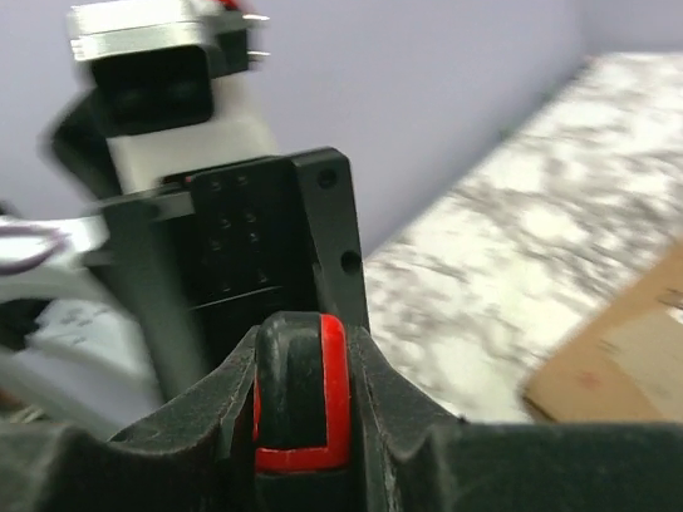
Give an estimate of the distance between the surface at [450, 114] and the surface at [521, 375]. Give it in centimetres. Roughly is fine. 53
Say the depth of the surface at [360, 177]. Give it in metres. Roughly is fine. 0.83
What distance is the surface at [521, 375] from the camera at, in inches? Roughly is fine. 19
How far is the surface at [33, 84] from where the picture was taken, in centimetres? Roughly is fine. 58
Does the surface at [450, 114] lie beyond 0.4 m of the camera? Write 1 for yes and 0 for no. 1
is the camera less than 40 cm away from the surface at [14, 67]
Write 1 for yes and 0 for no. 0
